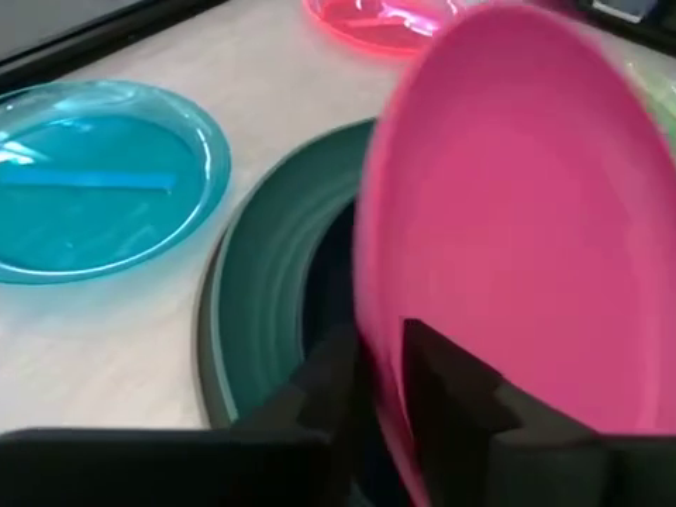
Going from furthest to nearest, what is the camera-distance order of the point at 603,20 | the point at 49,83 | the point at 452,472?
the point at 603,20, the point at 49,83, the point at 452,472

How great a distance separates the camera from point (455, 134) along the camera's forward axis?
0.484 feet

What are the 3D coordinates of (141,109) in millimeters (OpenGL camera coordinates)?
(-126, 92, -291)

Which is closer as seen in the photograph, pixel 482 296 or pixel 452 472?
pixel 452 472

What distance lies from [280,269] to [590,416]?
12.6cm

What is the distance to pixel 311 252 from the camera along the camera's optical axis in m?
0.198

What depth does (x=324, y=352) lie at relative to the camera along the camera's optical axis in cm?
8.4

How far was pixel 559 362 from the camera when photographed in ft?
0.521

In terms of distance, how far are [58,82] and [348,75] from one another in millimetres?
202

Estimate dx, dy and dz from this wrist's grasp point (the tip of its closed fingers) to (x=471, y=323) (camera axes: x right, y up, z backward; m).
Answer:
(0.031, -0.001, -0.030)

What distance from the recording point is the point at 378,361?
3.59 inches

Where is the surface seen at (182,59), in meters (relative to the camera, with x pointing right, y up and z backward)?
(-0.115, 0.144, -0.337)

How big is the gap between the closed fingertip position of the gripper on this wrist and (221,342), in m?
0.073

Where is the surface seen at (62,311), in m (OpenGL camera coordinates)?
(-0.122, -0.026, -0.200)

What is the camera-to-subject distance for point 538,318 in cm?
15.8

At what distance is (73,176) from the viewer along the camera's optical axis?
0.251 m

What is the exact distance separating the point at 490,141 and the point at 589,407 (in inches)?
3.92

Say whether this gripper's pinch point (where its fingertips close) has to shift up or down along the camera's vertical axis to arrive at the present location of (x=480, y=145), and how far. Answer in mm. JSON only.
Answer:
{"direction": "up", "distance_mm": 57}

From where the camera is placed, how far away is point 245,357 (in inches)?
6.38

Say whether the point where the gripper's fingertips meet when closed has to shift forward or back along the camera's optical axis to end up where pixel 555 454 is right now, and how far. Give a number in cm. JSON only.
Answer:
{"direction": "back", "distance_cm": 6.5}

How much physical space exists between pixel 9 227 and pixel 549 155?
0.250m

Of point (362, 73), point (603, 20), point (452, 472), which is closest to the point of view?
point (452, 472)

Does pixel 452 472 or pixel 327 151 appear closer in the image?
pixel 452 472

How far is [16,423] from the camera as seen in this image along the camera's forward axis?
17.0 centimetres

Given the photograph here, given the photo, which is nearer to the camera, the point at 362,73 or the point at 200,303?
the point at 200,303

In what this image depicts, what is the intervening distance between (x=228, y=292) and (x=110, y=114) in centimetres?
18.3

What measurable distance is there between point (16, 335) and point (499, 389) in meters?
0.202
